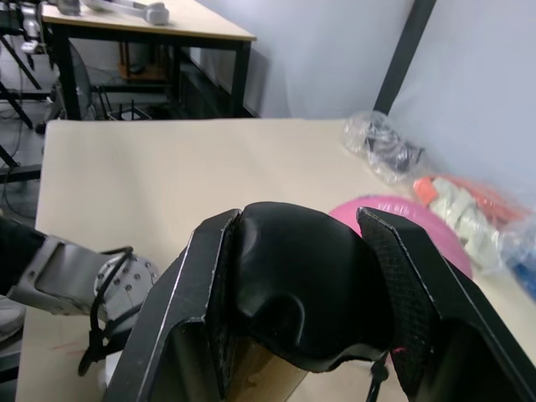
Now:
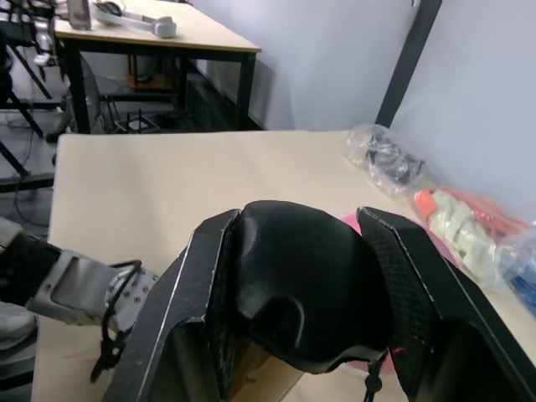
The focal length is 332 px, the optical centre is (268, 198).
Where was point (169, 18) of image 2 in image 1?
[161, 4]
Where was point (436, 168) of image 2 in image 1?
[435, 157]
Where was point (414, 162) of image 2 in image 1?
[414, 149]
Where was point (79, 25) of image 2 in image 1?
[67, 10]
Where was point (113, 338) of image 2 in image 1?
[102, 328]
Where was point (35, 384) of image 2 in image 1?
[20, 379]
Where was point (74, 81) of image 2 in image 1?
[64, 69]
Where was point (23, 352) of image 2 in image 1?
[14, 346]
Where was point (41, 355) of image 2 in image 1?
[26, 347]
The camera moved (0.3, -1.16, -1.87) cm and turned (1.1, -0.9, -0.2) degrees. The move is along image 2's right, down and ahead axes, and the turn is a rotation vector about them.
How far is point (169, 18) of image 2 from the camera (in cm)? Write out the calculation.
In image 1: (161, 4)
Lens distortion: small
With the camera's turn undone = (161, 4) rotated by (-1.1, 0.9, 0.2) degrees = (169, 13)
Disparity in y = 13 - 18 = -5 px, too small to triangulate
Estimated depth ≈ 133.8 cm
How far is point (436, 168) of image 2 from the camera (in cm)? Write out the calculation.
In image 1: (435, 157)
Lens distortion: small
With the camera's turn undone = (435, 157) rotated by (-1.1, 0.9, 0.2) degrees = (441, 164)
Disparity in x = 441 - 436 = 5 px, too small to triangulate
Estimated depth ≈ 92.1 cm
